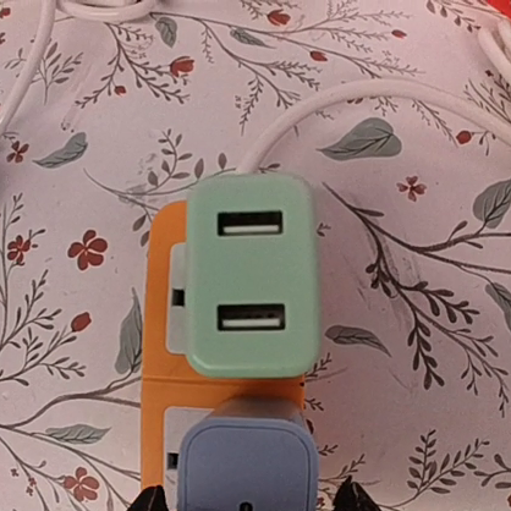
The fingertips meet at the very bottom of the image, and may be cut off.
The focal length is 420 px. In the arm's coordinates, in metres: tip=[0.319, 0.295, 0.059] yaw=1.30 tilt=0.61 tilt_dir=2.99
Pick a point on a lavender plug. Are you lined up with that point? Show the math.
Lavender plug: pixel (246, 495)
Going straight down, the gripper lands at: (250, 504)
Error right in the image ~ 0.001 m
Error up in the image ~ 0.010 m
Image right, in the arm's axes = (cos(yaw), sin(yaw)) = (cos(1.30), sin(1.30)) = (0.267, 0.964)
Image up, in the arm's axes = (-sin(yaw), cos(yaw)) = (-0.964, 0.267)
Move = error right * image right + error up * image up = 0.001 * (0.267, 0.964) + 0.010 * (-0.964, 0.267) = (-0.009, 0.004) m
Target = tip + move = (0.319, 0.295) + (-0.009, 0.004) = (0.310, 0.299) m
Distance to move = sqrt((-0.009)**2 + 0.004**2) = 0.010 m
Lined up (within 0.02 m)? 0.010 < 0.02, so yes
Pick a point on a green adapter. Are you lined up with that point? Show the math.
Green adapter: pixel (252, 273)
Going straight down, the gripper lands at: (250, 504)
Error right in the image ~ 0.004 m
Error up in the image ~ 0.052 m
Image right, in the arm's axes = (cos(yaw), sin(yaw)) = (cos(1.30), sin(1.30)) = (0.267, 0.964)
Image up, in the arm's axes = (-sin(yaw), cos(yaw)) = (-0.964, 0.267)
Move = error right * image right + error up * image up = 0.004 * (0.267, 0.964) + 0.052 * (-0.964, 0.267) = (-0.049, 0.018) m
Target = tip + move = (0.319, 0.295) + (-0.049, 0.018) = (0.270, 0.313) m
Distance to move = sqrt((-0.049)**2 + 0.018**2) = 0.052 m
Lined up (within 0.02 m)? 0.052 >= 0.02, so no
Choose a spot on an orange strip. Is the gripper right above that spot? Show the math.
Orange strip: pixel (159, 410)
Going straight down, the gripper lands at: (250, 504)
Error right in the image ~ -0.028 m
Error up in the image ~ 0.021 m
Image right, in the arm's axes = (cos(yaw), sin(yaw)) = (cos(1.30), sin(1.30)) = (0.267, 0.964)
Image up, in the arm's axes = (-sin(yaw), cos(yaw)) = (-0.964, 0.267)
Move = error right * image right + error up * image up = -0.028 * (0.267, 0.964) + 0.021 * (-0.964, 0.267) = (-0.028, -0.021) m
Target = tip + move = (0.319, 0.295) + (-0.028, -0.021) = (0.291, 0.274) m
Distance to move = sqrt((-0.028)**2 + (-0.021)**2) = 0.035 m
Lined up (within 0.02 m)? 0.035 >= 0.02, so no
